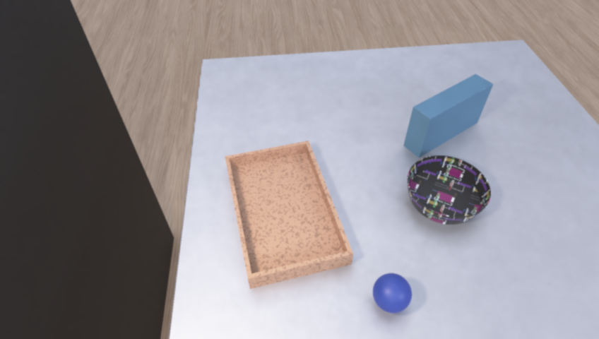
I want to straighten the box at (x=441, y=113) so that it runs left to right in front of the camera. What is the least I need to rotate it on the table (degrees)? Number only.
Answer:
35
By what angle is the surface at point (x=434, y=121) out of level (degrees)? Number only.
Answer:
90
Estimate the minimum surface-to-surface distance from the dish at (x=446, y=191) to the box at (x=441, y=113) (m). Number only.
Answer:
0.026
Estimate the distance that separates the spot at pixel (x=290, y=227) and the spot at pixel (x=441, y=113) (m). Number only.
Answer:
0.297
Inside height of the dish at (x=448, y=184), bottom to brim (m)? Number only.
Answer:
0.025
